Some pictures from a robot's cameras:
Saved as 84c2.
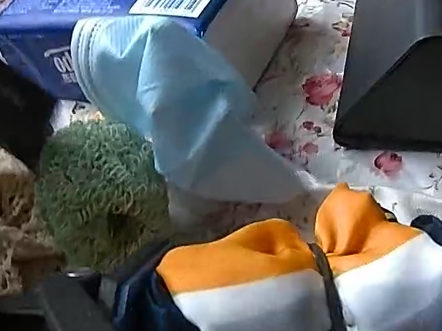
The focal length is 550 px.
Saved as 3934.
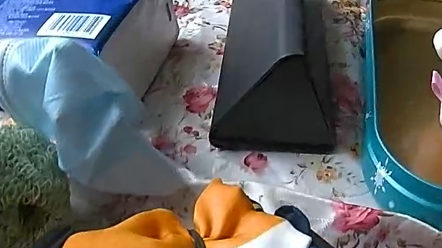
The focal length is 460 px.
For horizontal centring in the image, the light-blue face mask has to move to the right.
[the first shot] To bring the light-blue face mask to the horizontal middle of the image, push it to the right.
